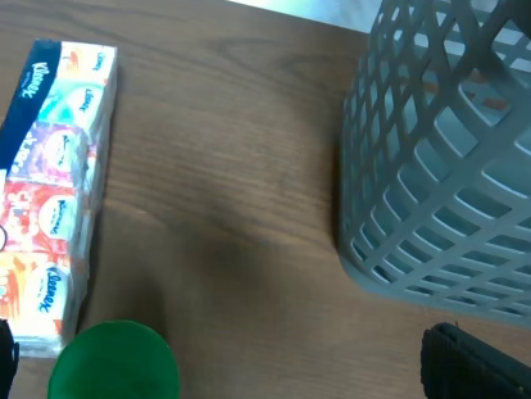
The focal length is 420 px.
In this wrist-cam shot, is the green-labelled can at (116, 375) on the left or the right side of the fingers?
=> Pretty sure it's left.
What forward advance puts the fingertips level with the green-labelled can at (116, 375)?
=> Roughly 7.9cm.
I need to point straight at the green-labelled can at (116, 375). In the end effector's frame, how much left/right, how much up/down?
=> Shift 5.2cm left and 10.3cm down.
